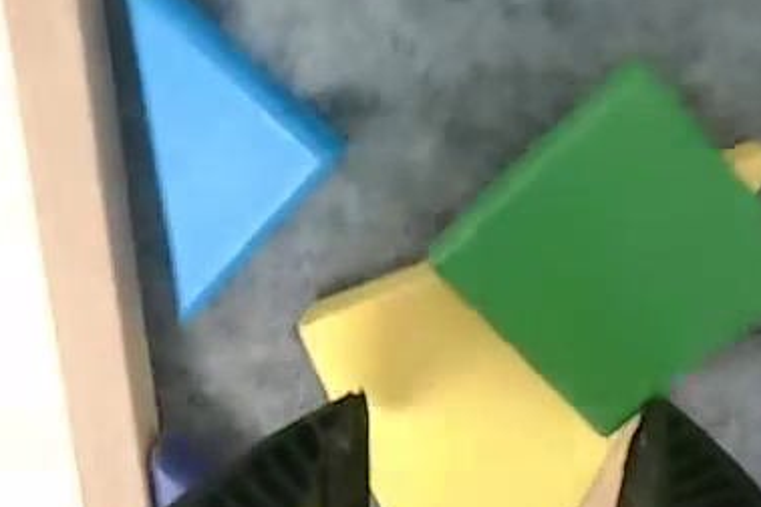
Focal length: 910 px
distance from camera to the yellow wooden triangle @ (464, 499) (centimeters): 13.6
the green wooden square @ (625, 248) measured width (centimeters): 3.4
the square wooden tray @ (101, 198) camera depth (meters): 0.120
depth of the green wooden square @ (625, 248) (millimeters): 113
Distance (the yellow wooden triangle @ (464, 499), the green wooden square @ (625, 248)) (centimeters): 4.7
